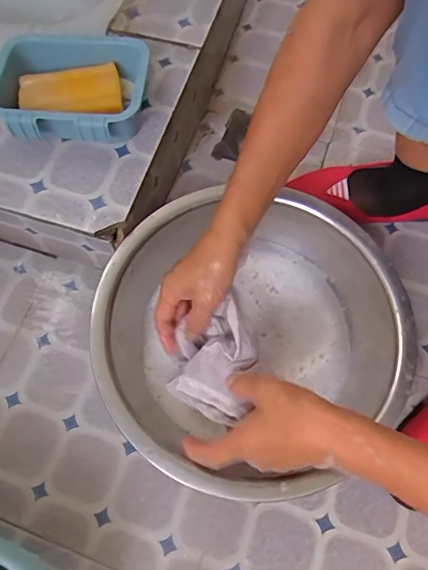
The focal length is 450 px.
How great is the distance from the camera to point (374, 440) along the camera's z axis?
0.326m

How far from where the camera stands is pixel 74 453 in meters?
0.514

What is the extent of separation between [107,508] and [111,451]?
5.6 cm

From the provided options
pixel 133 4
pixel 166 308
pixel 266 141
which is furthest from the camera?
pixel 133 4

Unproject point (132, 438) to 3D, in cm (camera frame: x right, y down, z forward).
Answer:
(-7.7, 14.4, 42.9)

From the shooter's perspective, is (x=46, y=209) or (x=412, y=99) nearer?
(x=412, y=99)

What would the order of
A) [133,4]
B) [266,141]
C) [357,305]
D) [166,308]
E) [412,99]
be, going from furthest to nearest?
[133,4] > [357,305] > [166,308] > [266,141] > [412,99]

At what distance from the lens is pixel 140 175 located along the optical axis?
513mm

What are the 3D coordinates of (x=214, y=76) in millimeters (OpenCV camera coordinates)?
(1, -328, 689)

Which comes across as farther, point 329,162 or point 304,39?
point 329,162

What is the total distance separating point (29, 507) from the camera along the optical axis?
0.490 m

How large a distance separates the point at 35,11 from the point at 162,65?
63.6 centimetres

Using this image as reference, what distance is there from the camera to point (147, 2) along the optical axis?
0.616 metres

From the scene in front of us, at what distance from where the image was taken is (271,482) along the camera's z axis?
0.419 m

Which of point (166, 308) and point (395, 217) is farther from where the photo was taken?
point (395, 217)

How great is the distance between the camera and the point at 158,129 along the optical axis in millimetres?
536

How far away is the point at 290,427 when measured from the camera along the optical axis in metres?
0.359

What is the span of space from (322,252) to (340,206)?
65mm

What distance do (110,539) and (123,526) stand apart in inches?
0.67

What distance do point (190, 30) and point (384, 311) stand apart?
0.442 m

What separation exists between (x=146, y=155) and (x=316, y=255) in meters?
0.238

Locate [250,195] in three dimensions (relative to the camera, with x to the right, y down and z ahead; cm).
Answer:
(3.4, -8.5, 42.6)

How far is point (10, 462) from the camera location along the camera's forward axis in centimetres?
50.8
